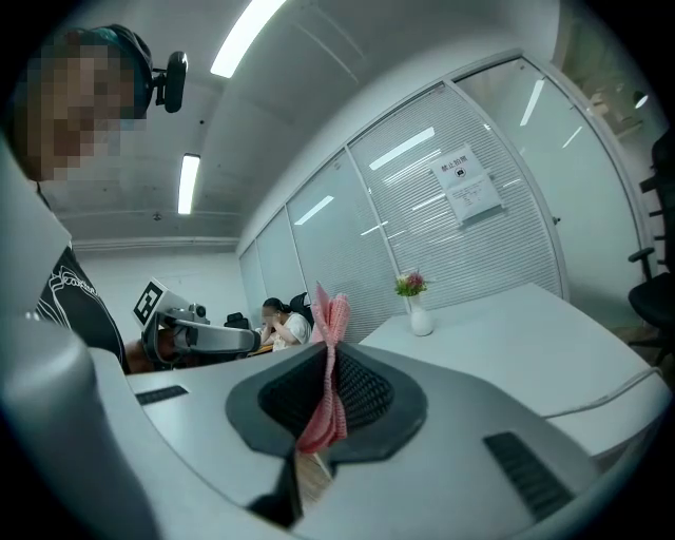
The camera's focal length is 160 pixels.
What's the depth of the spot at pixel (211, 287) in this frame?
~3.30 m.
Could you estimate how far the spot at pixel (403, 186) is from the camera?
~1.16 m.
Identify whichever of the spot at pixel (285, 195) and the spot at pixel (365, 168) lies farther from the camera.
The spot at pixel (285, 195).
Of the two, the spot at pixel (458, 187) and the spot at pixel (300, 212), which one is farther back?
The spot at pixel (300, 212).
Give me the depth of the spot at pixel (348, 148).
~1.46 m.
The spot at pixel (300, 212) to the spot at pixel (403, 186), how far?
~1.37 m.
